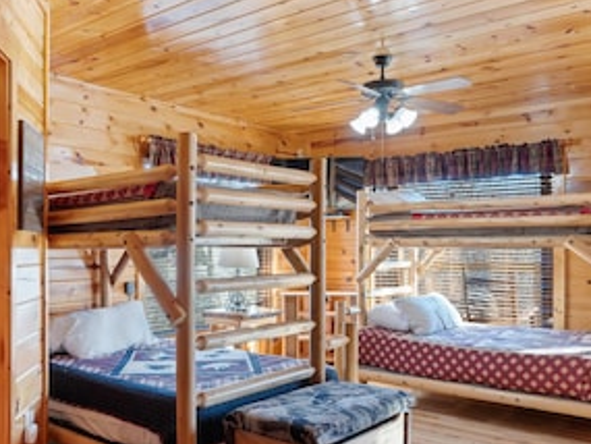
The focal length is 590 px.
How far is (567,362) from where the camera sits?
4.11 m

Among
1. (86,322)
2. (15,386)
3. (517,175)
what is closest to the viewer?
(15,386)

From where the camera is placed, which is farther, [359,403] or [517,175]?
[517,175]

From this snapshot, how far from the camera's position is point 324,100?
530 centimetres

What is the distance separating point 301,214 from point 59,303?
204 centimetres

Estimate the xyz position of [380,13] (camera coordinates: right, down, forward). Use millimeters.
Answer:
(426, -1110, 3362)

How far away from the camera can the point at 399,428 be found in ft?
9.64

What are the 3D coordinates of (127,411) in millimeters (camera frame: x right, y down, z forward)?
(-858, 964, 2835)

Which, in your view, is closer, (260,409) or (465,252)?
(260,409)

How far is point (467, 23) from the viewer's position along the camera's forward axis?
3.56 meters

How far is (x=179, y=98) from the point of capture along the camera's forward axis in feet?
16.8

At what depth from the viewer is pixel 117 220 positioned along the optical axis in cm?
288

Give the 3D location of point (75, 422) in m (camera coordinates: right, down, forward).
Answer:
(-1.23, 1.11, 3.06)

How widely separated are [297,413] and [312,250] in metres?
1.08

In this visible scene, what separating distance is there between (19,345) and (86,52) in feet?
7.05

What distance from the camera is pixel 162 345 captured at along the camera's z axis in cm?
403

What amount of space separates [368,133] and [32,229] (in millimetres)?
4142

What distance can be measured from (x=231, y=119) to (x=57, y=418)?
11.7 feet

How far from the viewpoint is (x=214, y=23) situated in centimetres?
343

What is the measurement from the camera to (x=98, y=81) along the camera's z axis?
14.8 ft

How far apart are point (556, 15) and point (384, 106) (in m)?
0.99

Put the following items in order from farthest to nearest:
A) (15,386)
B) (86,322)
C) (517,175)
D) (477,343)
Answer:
1. (517,175)
2. (477,343)
3. (86,322)
4. (15,386)
